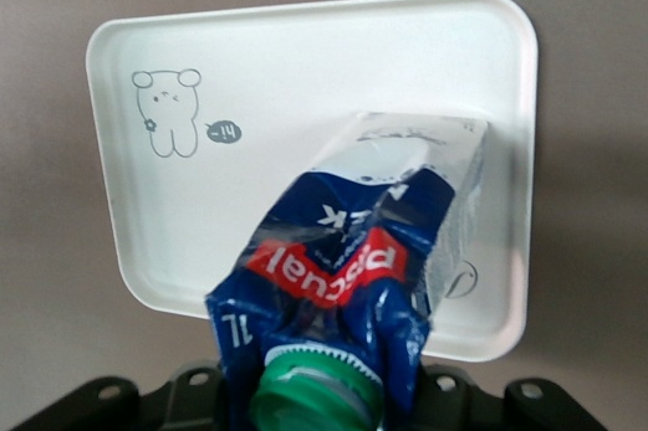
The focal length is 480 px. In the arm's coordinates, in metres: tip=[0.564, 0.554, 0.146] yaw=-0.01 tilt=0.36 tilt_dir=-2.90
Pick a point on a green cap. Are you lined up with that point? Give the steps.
Green cap: pixel (316, 408)
Spot straight below the gripper: (421, 218)
Offset right in the picture ≈ 0.025 m, ignoring height (the point only appears left of the landing spot because of the viewpoint)
Offset up in the picture ≈ 0.026 m, ignoring height (the point only appears below the landing spot because of the viewpoint)
Picture right, in the arm's axes = (cos(yaw), sin(yaw)) = (cos(-0.01), sin(-0.01)) = (1.000, -0.010)
Picture up, in the arm's axes = (-sin(yaw), cos(yaw)) = (0.010, 1.000)
Move = offset right * picture right + offset up * picture up = 0.025 * (1.000, -0.010) + 0.026 * (0.010, 1.000) = (0.025, 0.026) m
New position = tip + move = (0.564, 0.554) + (0.025, 0.026) = (0.589, 0.580) m
Length of the move = sqrt(0.025^2 + 0.026^2) = 0.036 m
Lined up (within 0.02 m)? 0.036 >= 0.02, so no
